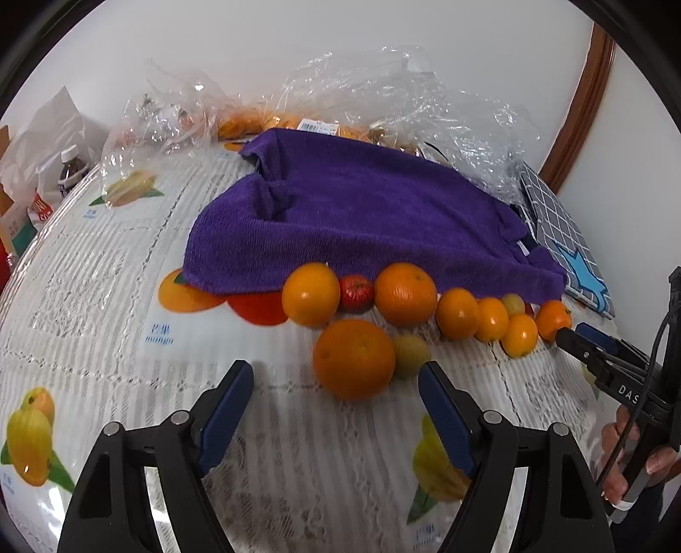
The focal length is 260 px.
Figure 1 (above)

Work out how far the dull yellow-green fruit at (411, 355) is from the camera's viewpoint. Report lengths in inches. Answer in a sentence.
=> That's 5.2 in.
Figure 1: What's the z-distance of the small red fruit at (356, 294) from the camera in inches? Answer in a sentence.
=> I'd say 6.0 in.
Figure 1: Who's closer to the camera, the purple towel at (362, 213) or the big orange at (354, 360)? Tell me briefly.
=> Looks like the big orange.
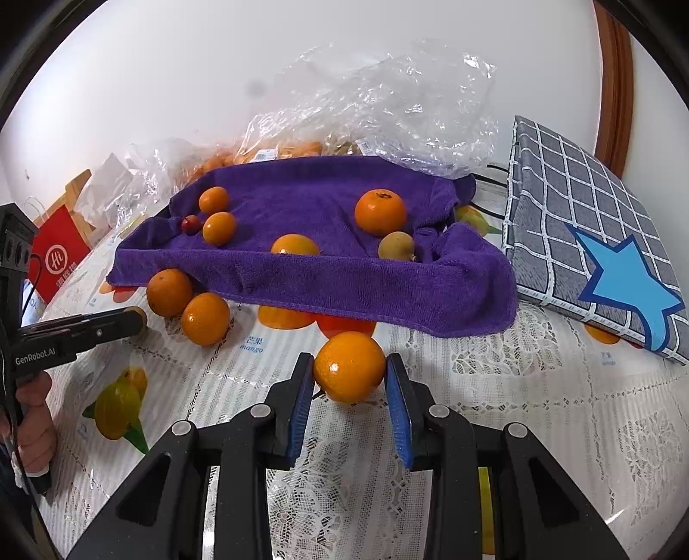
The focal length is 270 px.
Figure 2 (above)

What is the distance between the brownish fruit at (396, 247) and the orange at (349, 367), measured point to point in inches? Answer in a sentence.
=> I'd say 3.9 in.
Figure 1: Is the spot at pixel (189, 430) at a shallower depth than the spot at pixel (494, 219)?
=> Yes.
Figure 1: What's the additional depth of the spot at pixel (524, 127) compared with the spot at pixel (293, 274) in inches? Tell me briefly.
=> 11.0 in, approximately.
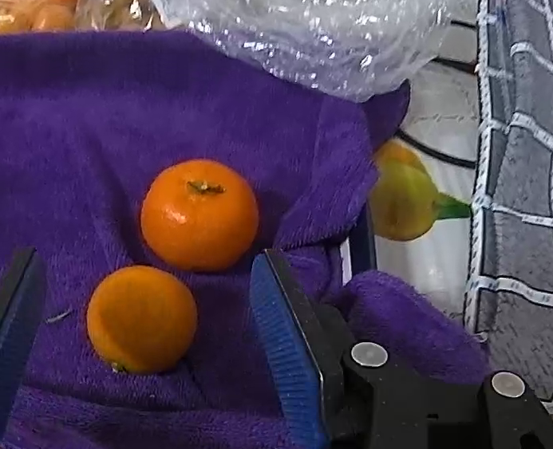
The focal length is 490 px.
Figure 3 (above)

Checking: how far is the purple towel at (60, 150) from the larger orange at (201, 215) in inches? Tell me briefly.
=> Around 4.2 in.
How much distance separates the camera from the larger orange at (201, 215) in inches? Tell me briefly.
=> 6.5 in, roughly.
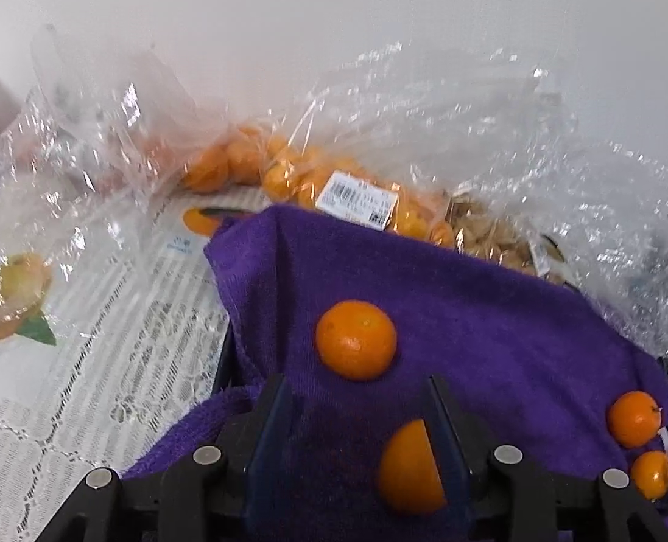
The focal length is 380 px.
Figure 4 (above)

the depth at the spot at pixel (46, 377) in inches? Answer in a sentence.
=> Its depth is about 5.1 in.
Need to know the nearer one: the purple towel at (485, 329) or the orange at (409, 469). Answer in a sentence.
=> The closer one is the orange.
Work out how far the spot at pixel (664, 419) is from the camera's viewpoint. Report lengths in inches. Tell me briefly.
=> 7.4 in or so.
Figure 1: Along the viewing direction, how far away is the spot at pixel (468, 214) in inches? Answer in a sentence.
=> The depth is 12.1 in.
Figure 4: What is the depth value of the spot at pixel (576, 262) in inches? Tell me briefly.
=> Around 11.0 in.
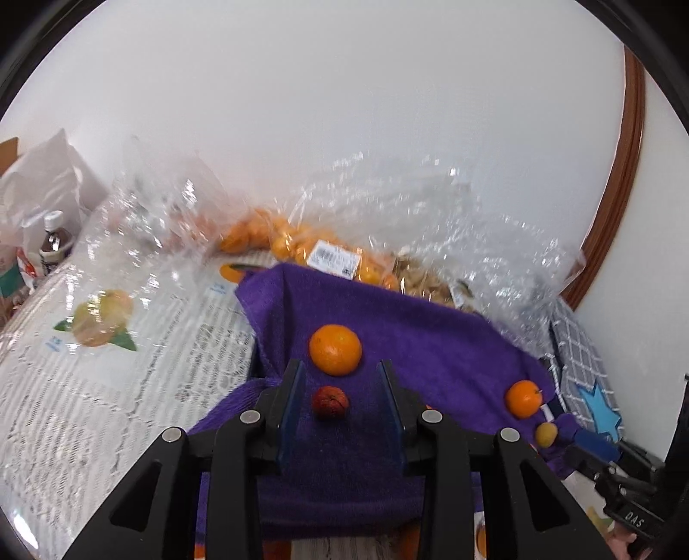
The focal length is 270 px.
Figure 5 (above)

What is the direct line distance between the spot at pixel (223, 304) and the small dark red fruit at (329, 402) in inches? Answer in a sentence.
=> I get 5.3 in.
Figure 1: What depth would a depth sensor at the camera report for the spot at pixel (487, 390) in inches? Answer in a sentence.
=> The camera is 5.8 in from the spot at pixel (487, 390).
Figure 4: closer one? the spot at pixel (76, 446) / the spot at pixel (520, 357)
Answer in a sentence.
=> That would be the spot at pixel (76, 446).
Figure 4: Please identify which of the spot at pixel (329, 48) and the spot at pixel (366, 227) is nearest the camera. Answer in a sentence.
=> The spot at pixel (366, 227) is closer.
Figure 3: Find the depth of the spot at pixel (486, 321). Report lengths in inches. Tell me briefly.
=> Approximately 6.3 in.
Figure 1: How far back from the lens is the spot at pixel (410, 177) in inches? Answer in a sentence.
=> It's roughly 12.4 in from the lens.
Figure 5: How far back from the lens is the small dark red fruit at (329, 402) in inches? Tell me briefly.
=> 6.2 in from the camera.
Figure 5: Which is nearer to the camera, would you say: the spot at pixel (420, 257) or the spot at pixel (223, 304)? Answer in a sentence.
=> I'd say the spot at pixel (223, 304).
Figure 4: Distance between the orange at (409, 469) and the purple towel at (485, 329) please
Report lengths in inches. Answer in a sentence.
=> My estimate is 6.0 in.
